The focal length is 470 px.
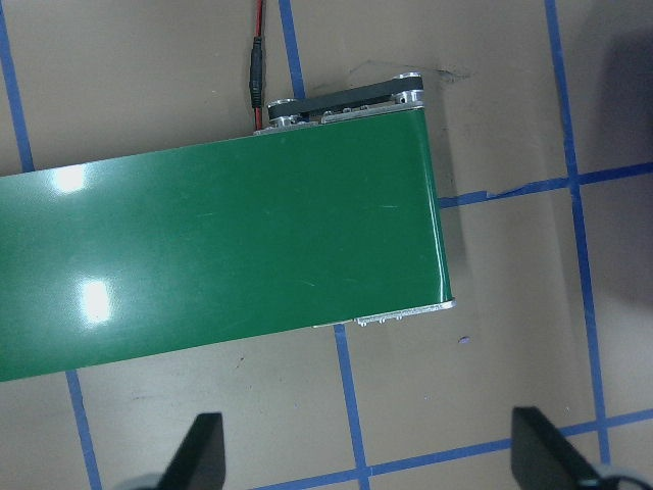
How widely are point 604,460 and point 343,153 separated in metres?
0.400

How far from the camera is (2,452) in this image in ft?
1.401

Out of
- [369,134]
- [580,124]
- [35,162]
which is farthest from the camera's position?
[580,124]

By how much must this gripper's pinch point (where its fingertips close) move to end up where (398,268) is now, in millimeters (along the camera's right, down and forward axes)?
(40, -39, 208)

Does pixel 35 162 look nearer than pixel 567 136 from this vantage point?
Yes

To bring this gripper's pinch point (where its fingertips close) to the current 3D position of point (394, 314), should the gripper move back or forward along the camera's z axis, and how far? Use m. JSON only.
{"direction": "forward", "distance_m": 0.210}

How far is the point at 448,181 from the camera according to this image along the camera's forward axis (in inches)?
17.01

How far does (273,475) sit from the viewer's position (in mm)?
444

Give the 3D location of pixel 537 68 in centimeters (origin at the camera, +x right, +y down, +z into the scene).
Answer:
(18.6, -15.8, 42.9)

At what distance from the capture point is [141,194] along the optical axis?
35.3 centimetres

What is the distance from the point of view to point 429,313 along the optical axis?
441 millimetres

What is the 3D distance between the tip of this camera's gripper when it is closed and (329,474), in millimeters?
329

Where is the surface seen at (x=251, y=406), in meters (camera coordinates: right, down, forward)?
(-0.075, 0.153, 0.437)

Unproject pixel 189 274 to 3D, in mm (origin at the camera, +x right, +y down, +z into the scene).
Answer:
(-109, 24, 359)

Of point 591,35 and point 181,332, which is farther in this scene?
point 591,35

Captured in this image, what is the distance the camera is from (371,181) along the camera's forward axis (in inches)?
14.25

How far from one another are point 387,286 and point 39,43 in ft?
1.179

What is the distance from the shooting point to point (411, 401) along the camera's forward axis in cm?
44.6

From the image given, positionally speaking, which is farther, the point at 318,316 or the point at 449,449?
the point at 449,449

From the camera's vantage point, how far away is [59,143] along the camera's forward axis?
1.336 feet

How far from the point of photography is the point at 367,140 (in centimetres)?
35.9

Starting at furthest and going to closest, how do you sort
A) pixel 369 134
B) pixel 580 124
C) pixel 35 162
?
pixel 580 124, pixel 35 162, pixel 369 134

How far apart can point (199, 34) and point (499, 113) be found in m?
0.276

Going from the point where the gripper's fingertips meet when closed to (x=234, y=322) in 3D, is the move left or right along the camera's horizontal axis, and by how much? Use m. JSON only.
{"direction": "left", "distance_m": 0.086}

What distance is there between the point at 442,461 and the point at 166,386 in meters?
0.270

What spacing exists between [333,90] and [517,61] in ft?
0.559

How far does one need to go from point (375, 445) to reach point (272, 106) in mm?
322
